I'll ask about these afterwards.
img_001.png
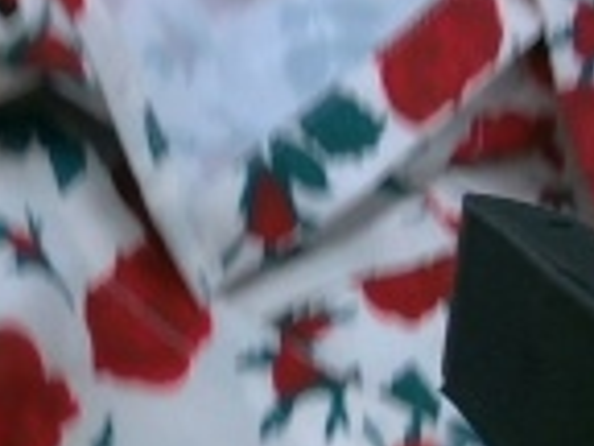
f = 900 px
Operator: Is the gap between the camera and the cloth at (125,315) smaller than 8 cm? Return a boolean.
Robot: false
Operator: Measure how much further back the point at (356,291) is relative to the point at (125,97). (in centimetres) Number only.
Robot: 2.6
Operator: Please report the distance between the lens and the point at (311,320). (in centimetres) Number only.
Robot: 17.7
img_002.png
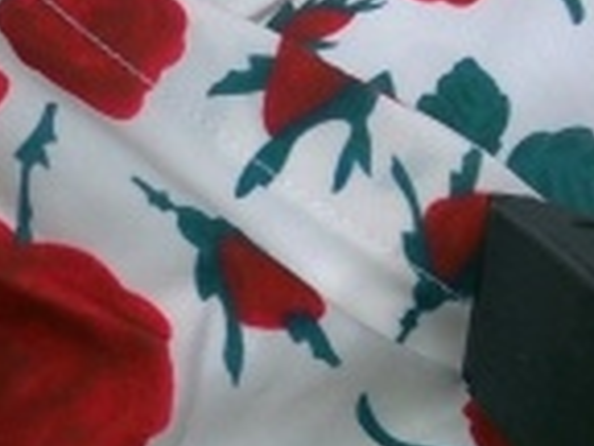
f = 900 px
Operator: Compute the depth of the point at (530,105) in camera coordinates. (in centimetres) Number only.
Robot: 12.1
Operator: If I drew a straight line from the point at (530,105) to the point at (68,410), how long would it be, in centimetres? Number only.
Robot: 6.9
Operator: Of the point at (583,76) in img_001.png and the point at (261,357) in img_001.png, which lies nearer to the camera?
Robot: point at (261,357) in img_001.png
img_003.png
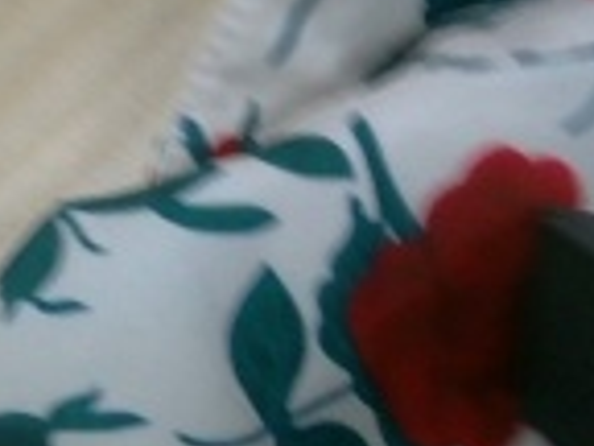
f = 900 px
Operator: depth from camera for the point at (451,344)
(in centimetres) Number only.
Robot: 8.9
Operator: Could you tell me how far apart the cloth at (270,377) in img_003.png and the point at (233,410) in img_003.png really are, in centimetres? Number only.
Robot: 0.4
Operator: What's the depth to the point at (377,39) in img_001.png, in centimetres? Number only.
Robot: 19.6
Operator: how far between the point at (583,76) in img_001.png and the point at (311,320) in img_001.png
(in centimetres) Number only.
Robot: 8.0
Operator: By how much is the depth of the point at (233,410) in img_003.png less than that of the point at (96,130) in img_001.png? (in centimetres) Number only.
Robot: 9.4
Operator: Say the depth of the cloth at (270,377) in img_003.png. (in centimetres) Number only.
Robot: 8.0
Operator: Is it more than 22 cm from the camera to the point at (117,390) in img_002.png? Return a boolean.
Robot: false
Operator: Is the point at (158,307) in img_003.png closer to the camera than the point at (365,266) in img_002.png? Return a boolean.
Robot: true
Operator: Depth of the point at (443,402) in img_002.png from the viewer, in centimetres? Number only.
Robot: 9.8
